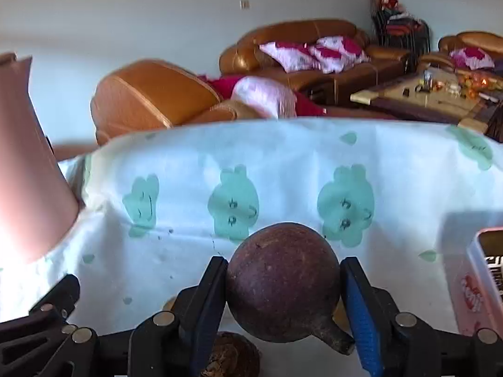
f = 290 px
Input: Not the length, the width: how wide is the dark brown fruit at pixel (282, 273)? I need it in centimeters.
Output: The dark brown fruit at pixel (282, 273) has a width of 4.2 centimeters.
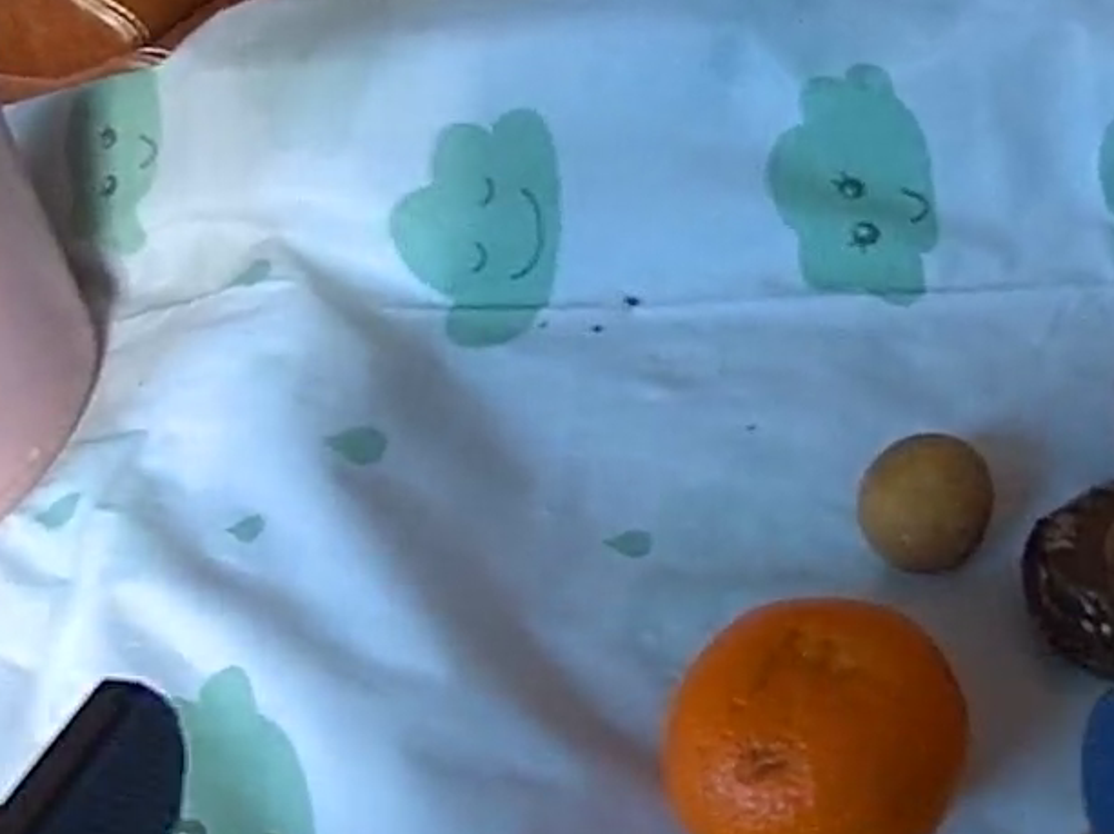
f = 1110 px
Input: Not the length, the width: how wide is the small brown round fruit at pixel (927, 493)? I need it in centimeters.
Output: The small brown round fruit at pixel (927, 493) has a width of 2.6 centimeters.
